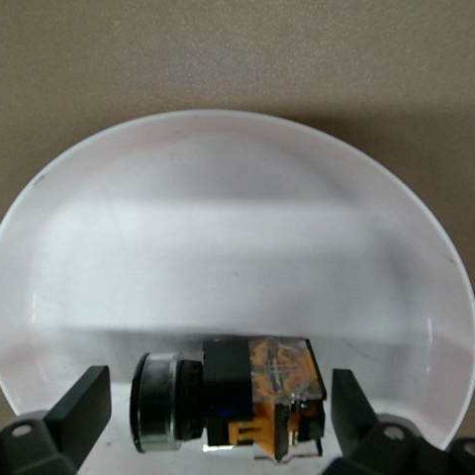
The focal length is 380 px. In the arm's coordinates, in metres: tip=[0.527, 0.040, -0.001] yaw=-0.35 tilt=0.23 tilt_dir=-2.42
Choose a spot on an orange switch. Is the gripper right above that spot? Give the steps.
Orange switch: at (247, 402)
Going straight down, the gripper lands at: (224, 378)
Offset right in the image ≈ 0.013 m
Offset up in the image ≈ 0.016 m, ignoring height (the point only appears below the landing spot because of the viewpoint)
Image right, in the arm's axes = (cos(yaw), sin(yaw)) = (cos(-0.35), sin(-0.35)) = (0.939, -0.343)
Image up, in the arm's axes = (-sin(yaw), cos(yaw)) = (0.343, 0.939)
Move = offset right × image right + offset up × image up = 0.013 × (0.939, -0.343) + 0.016 × (0.343, 0.939) = (0.018, 0.011) m
Goal = tip + move = (0.527, 0.040) + (0.018, 0.011) = (0.545, 0.051) m
Length of the move = √(0.018² + 0.011²) = 0.021 m
Lined up (within 0.02 m)? 0.021 ≥ 0.02, so no
